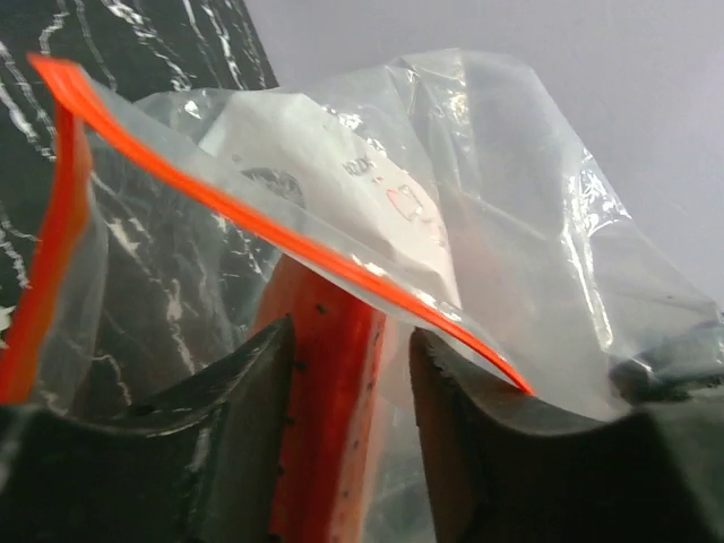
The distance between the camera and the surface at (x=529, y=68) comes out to 48 cm.
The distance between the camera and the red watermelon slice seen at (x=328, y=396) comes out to 12 cm.
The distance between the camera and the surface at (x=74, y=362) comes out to 15 cm.
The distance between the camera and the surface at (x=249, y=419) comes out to 9 cm.
